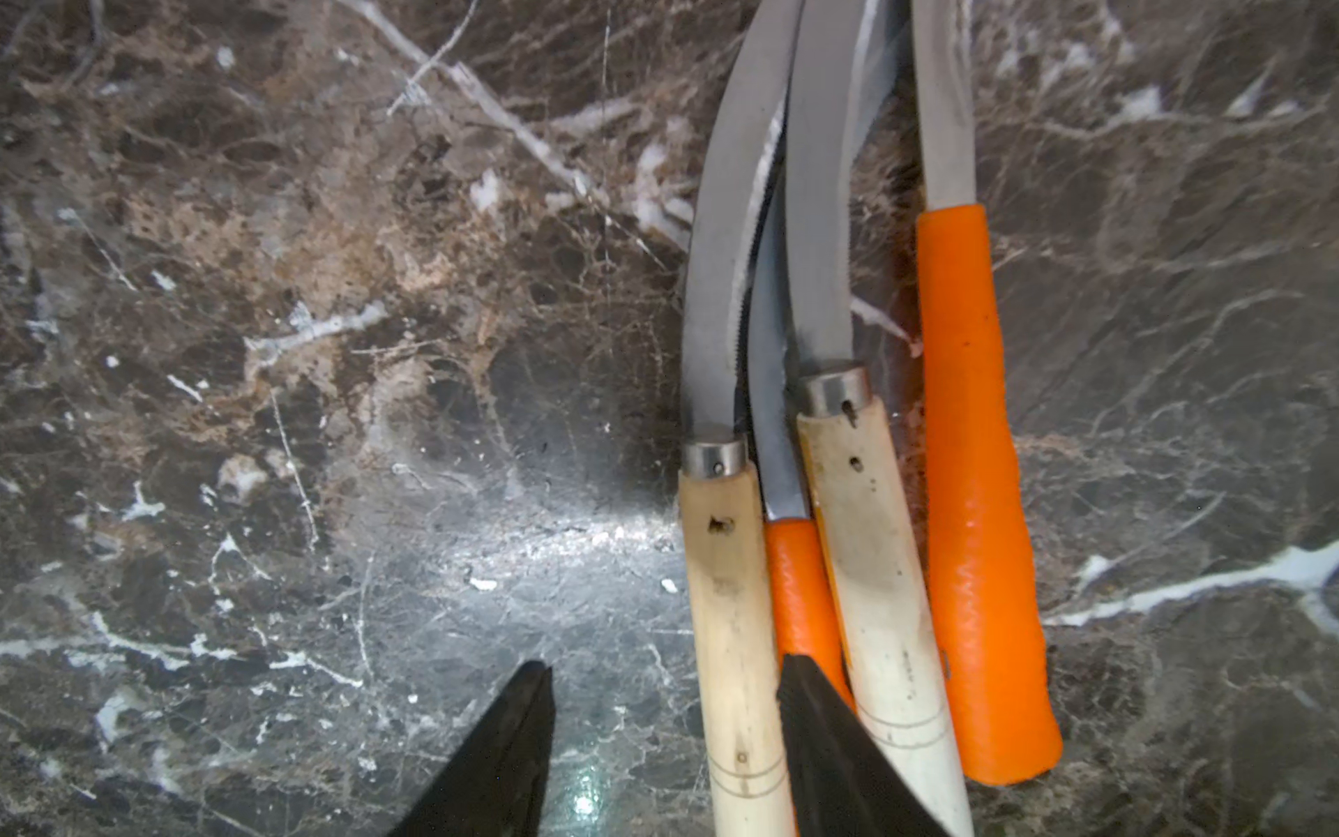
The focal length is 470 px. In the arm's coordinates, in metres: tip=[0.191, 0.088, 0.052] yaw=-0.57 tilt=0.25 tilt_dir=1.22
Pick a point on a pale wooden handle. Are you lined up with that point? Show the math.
Pale wooden handle: pixel (718, 503)
Going straight down, the gripper lands at: (679, 561)
Offset right in the picture ~ 0.011 m
Offset up in the picture ~ 0.026 m
Picture right, in the arm's axes = (cos(yaw), sin(yaw)) = (cos(-0.57), sin(-0.57)) = (0.842, -0.540)
Picture up, in the arm's axes = (-sin(yaw), cos(yaw)) = (0.540, 0.842)
Move = offset right * picture right + offset up * picture up = 0.011 * (0.842, -0.540) + 0.026 * (0.540, 0.842) = (0.023, 0.016) m
New position = tip + move = (0.191, 0.088) + (0.023, 0.016) = (0.214, 0.104) m
Length of the move = sqrt(0.023**2 + 0.016**2) = 0.028 m
Lined up (within 0.02 m)? 0.028 >= 0.02, so no
